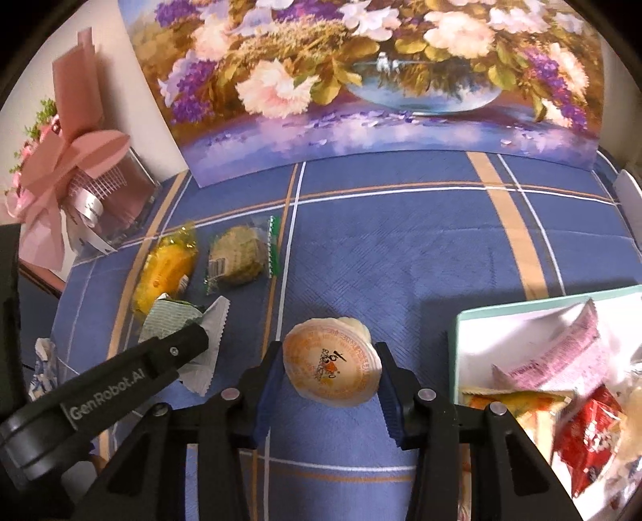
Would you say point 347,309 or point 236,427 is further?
point 347,309

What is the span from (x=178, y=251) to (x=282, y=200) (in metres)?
0.115

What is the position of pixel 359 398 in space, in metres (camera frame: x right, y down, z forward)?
(0.016, 0.054, 0.104)

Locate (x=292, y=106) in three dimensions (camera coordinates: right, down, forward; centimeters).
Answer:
(-3.3, -18.3, 20.8)

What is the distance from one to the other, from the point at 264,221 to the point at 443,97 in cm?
22.5

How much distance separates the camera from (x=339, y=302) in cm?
17.5

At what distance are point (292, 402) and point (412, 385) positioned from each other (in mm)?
96

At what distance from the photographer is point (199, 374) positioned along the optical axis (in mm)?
131

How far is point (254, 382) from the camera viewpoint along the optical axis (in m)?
0.083

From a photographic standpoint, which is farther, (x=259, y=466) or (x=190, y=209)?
(x=190, y=209)

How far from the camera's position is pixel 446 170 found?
0.690 ft

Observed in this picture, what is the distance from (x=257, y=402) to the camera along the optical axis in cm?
7.3

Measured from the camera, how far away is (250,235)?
19.6 centimetres

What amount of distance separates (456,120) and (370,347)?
251 millimetres

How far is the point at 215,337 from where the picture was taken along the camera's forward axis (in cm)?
14.3

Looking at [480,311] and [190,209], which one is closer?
[480,311]

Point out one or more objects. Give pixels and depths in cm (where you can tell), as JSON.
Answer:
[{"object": "foil-lidded jelly cup", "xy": [331, 369], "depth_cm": 10.3}, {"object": "snack box", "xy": [460, 361]}]

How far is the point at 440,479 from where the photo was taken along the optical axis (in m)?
0.040
